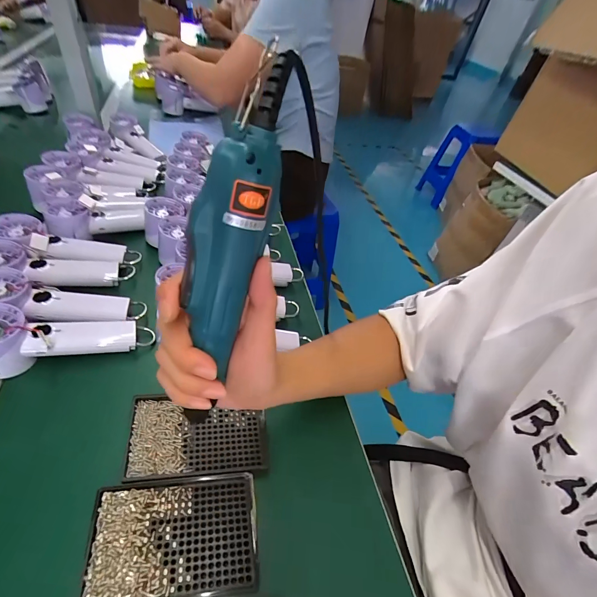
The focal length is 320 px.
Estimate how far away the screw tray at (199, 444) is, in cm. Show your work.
Opposite edges: (128, 439), (267, 439)
True size ≈ 14.4 cm
Size in the image = 267 − 128 = 139 px
Distance from the camera = focal length × true size / size in the image = 320 × 14.4 / 139 = 33.2 cm
